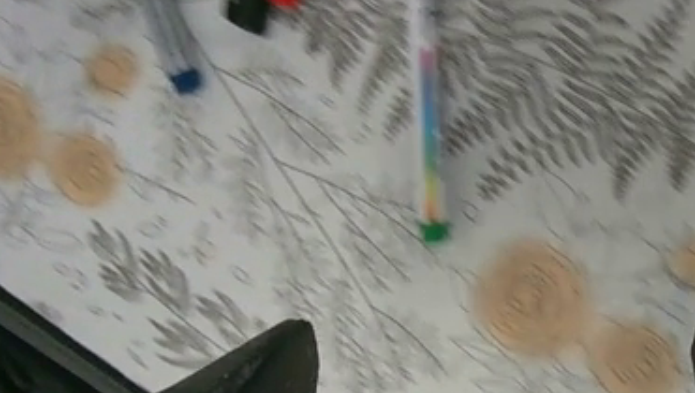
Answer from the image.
depth from camera for the spot at (673, 384)
Answer in a sentence.

It's about 251 millimetres away.

depth from camera for the spot at (482, 212)
Answer in a sentence.

It's about 272 millimetres away.

depth from camera for the spot at (233, 255)
Answer in a sentence.

It's about 308 millimetres away.

depth from camera for the spot at (341, 81)
Answer in a sentence.

It's about 287 millimetres away.

depth from camera for the spot at (19, 173)
Answer in a sentence.

It's about 340 millimetres away.

